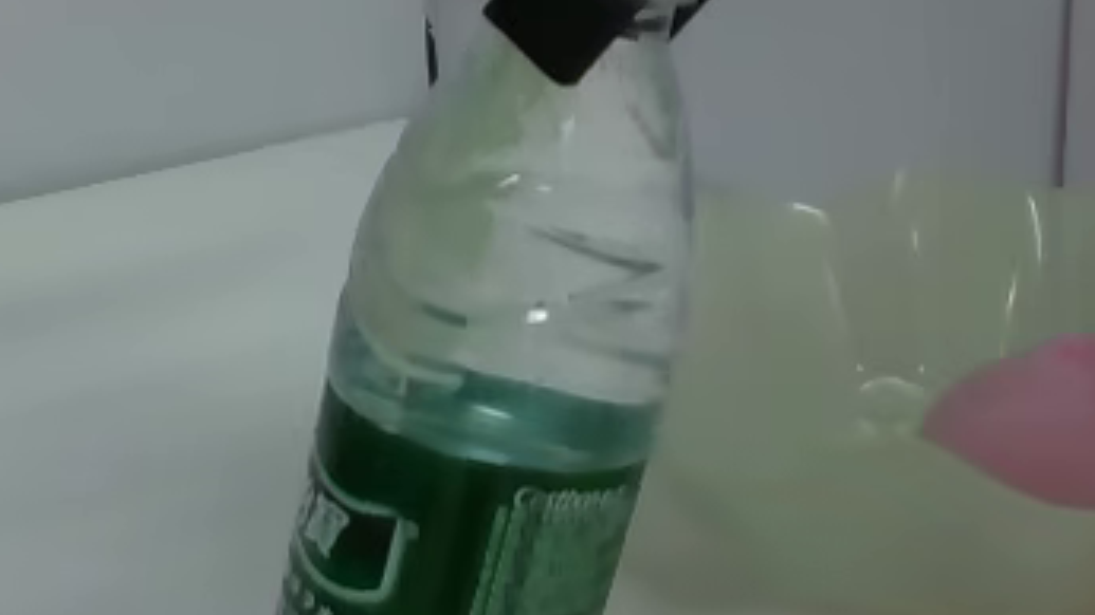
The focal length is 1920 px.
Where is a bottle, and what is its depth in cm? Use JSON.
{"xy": [512, 302], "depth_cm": 31.1}
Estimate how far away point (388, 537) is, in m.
0.326
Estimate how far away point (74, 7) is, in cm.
86.2
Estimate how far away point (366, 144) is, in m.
0.900
